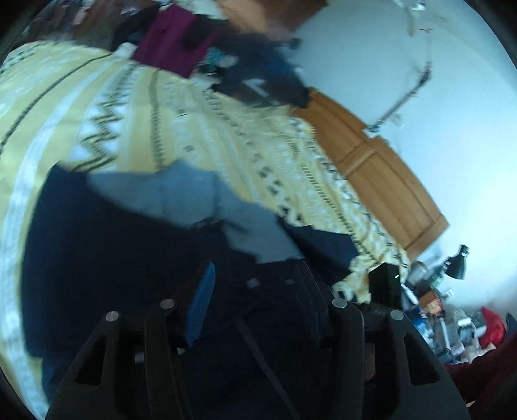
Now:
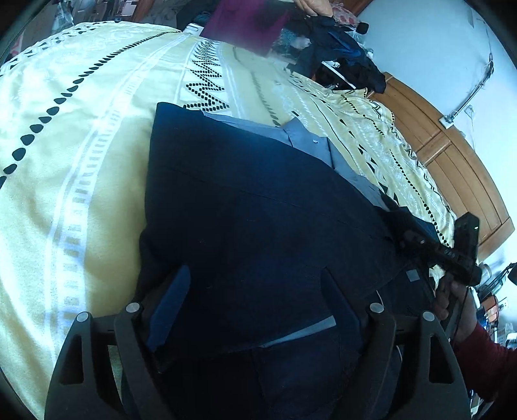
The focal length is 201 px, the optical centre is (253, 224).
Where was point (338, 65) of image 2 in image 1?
[262, 82]
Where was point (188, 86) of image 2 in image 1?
[81, 142]
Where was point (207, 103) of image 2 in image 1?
[94, 160]
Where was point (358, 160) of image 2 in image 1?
[257, 185]
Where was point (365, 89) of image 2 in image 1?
[290, 105]
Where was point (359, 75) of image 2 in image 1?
[283, 91]
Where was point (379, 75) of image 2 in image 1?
[305, 89]
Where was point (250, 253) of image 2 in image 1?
hidden
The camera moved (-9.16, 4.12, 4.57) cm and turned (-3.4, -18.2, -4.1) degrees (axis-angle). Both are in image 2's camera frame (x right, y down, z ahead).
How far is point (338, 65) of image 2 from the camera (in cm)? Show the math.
In image 1: (262, 82)
Lens distortion: too large to triangulate
Estimated depth ≈ 89.7 cm
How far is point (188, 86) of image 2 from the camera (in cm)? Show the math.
In image 1: (81, 142)
Lens distortion: too large to triangulate
Estimated depth ≈ 23.9 cm
